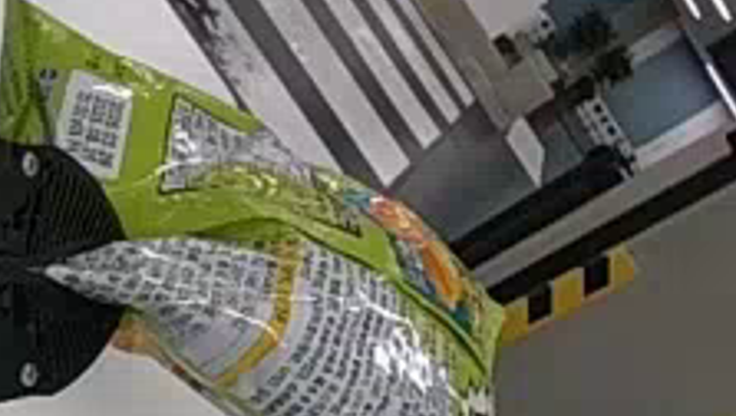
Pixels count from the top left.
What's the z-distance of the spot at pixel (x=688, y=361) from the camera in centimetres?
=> 211 cm
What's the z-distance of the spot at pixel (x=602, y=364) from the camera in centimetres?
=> 219 cm
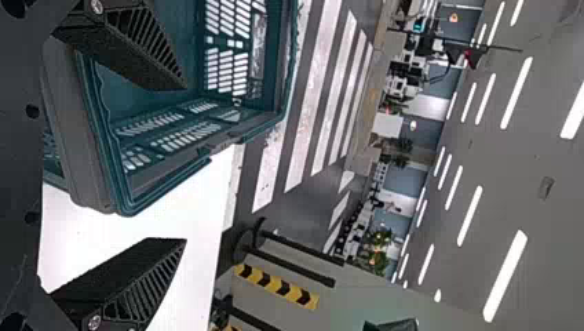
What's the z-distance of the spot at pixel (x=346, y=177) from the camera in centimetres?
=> 734 cm
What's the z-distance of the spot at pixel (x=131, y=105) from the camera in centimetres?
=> 39 cm
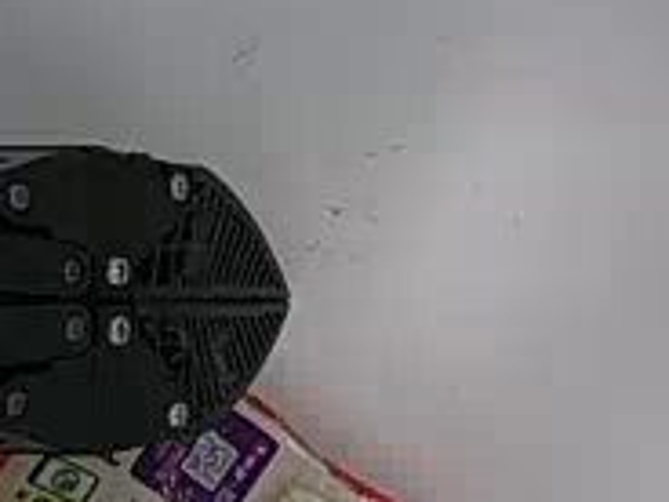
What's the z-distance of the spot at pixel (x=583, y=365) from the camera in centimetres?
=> 33 cm
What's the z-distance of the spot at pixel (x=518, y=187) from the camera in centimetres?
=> 31 cm
